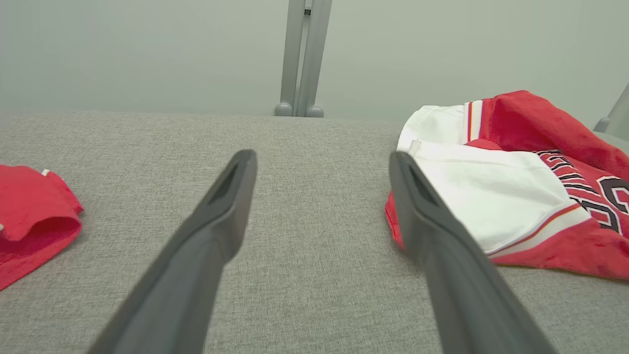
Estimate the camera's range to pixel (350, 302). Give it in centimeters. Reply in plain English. The image puts pixel (350, 302) at a depth of 21.1 cm.
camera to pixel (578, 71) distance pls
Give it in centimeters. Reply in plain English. Pixel (578, 71) is at a depth of 84.9 cm.
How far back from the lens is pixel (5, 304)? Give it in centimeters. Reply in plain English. In camera coordinates, pixel (5, 304) has a depth of 17.8 cm.
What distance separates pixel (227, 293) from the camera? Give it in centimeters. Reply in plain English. The camera is separated from pixel (227, 293) by 20.3 cm.
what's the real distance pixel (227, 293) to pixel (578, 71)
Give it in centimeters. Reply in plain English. The distance from pixel (227, 293) to pixel (578, 71) is 105.6 cm.
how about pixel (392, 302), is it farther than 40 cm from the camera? no
